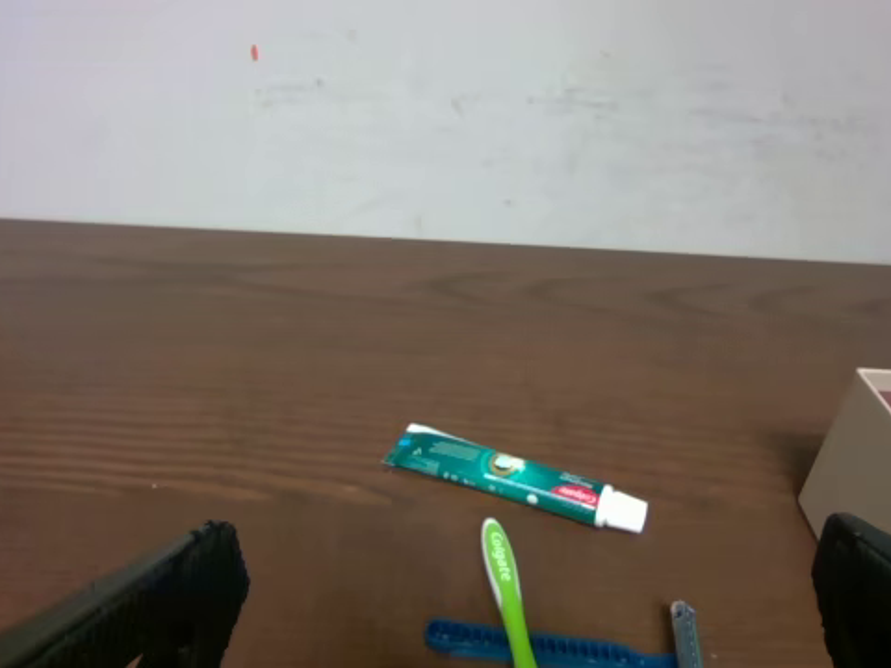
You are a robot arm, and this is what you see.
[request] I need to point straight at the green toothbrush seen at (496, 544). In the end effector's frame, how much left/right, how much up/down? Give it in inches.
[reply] left 0.3 inches, down 5.4 inches
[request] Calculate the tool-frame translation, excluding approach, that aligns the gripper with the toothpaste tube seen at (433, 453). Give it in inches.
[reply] left 1.8 inches, down 5.3 inches
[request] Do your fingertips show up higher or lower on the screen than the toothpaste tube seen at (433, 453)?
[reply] lower
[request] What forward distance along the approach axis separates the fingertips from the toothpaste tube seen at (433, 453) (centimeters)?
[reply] 20.1 centimeters
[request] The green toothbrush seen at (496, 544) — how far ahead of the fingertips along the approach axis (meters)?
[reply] 0.137 meters
